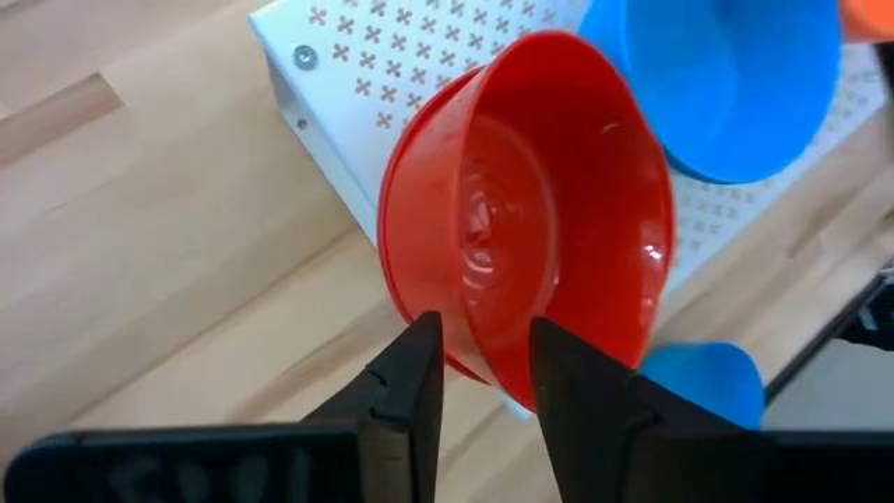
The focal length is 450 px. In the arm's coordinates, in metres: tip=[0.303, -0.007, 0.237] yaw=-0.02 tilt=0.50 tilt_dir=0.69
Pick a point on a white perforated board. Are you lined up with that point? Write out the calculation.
White perforated board: at (393, 46)
Where the gripper would land: (345, 274)
Error right in the image ≈ 0.000 m
Error up in the image ≈ 0.106 m
Image right, in the arm's axes = (cos(yaw), sin(yaw)) = (cos(-0.02), sin(-0.02)) = (1.000, -0.020)
Image up, in the arm's axes = (-sin(yaw), cos(yaw)) = (0.020, 1.000)
Move = error right × image right + error up × image up = 0.000 × (1.000, -0.020) + 0.106 × (0.020, 1.000) = (0.002, 0.106) m
Target = tip + move = (0.303, -0.007) + (0.002, 0.106) = (0.305, 0.099) m
Distance to move = √(0.002² + 0.106²) = 0.106 m
Lined up (within 0.02 m)? 0.106 ≥ 0.02, so no
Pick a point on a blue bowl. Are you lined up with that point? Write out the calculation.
Blue bowl: at (708, 372)
Where the gripper would land: (345, 274)
Error right in the image ≈ 0.332 m
Error up in the image ≈ -0.102 m
Image right, in the arm's axes = (cos(yaw), sin(yaw)) = (cos(-0.02), sin(-0.02)) = (1.000, -0.020)
Image up, in the arm's axes = (-sin(yaw), cos(yaw)) = (0.020, 1.000)
Move = error right × image right + error up × image up = 0.332 × (1.000, -0.020) + (-0.102) × (0.020, 1.000) = (0.330, -0.109) m
Target = tip + move = (0.303, -0.007) + (0.330, -0.109) = (0.633, -0.116) m
Distance to move = √(0.330² + (-0.109)²) = 0.348 m
Lined up (within 0.02 m)? 0.348 ≥ 0.02, so no
